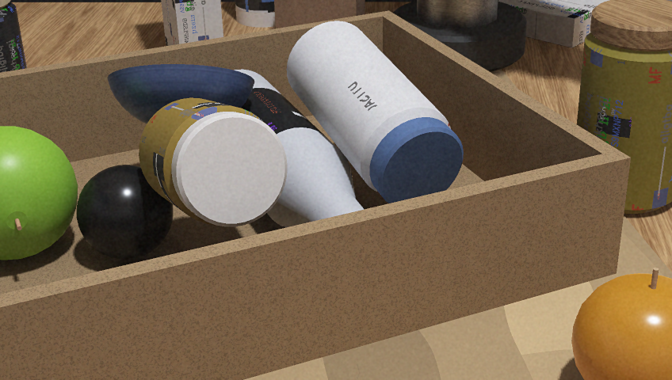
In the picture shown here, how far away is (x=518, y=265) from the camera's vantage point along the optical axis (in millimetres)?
545

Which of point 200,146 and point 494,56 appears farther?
point 494,56

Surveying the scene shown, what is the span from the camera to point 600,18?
60.2 cm

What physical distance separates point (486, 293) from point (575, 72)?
38.2 cm

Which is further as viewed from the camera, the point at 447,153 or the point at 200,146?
the point at 447,153

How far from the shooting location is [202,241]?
2.031 ft

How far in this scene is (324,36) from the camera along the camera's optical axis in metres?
0.639

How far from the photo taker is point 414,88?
0.597 metres

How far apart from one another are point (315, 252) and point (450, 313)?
97 mm

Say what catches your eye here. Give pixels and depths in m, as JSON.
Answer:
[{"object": "ball", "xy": [123, 213], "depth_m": 0.568}, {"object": "jar", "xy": [374, 113], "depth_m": 0.574}]

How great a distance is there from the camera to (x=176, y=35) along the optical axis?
2.812 ft

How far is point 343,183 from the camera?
585 millimetres

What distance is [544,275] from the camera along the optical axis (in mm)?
556

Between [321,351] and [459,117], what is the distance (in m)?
0.244

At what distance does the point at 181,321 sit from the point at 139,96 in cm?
18.7

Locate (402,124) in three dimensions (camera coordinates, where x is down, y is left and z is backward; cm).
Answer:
(-3.7, -3.8, -56.2)

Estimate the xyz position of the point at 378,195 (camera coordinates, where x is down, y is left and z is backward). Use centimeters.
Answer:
(0.4, -2.8, -66.6)

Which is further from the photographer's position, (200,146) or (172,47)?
(172,47)
